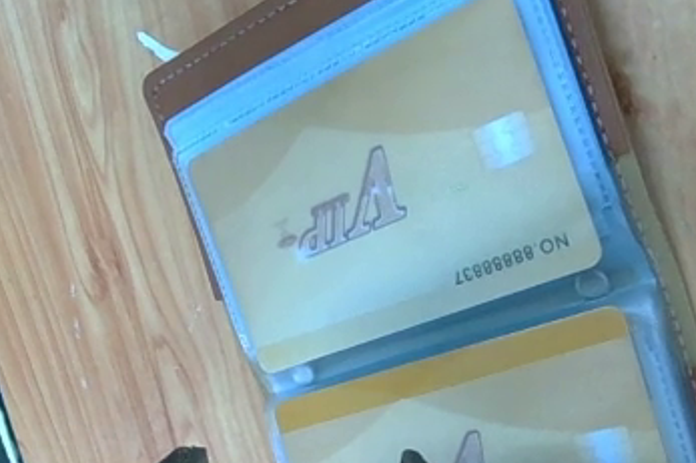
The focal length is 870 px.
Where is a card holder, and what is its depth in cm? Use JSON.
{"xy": [446, 271], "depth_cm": 17.5}
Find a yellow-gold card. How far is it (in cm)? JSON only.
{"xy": [392, 201], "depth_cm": 17.7}
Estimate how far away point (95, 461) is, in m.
0.262
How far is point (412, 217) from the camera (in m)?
0.176
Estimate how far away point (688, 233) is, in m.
0.162
